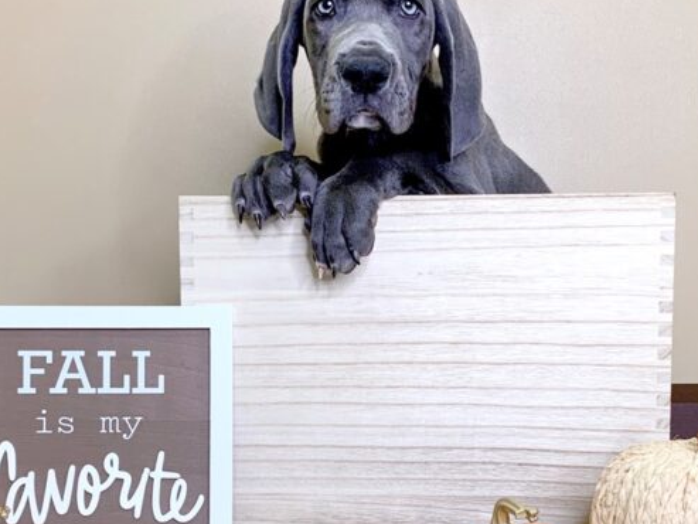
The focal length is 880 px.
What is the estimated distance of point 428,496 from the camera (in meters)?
0.85

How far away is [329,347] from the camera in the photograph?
84cm

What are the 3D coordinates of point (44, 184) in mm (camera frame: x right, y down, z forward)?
(-441, -112, 1283)

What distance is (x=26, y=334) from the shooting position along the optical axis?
32.3 inches

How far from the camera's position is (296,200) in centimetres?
83

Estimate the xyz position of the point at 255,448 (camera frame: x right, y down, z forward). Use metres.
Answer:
(-0.09, 0.18, 0.86)

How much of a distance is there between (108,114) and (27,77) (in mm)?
126

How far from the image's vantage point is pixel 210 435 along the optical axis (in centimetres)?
82

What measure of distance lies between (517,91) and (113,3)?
0.60m

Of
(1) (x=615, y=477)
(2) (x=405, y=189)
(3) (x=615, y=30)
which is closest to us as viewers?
(1) (x=615, y=477)

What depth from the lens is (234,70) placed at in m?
1.28

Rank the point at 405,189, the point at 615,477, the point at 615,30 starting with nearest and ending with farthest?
1. the point at 615,477
2. the point at 405,189
3. the point at 615,30

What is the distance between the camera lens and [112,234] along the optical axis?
1.29 meters

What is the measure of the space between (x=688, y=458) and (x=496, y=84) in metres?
0.70

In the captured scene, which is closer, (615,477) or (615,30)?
(615,477)

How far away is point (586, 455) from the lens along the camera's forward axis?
2.74 feet

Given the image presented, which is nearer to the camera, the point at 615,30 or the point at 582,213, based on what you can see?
the point at 582,213

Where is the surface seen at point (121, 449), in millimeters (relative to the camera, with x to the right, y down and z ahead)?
(-212, 174, 820)

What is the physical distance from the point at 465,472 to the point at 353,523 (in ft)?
0.40

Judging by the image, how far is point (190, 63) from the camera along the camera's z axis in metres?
1.28

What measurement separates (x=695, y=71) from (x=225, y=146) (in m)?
0.69

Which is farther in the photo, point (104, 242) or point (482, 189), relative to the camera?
point (104, 242)

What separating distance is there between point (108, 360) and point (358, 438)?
0.25 metres
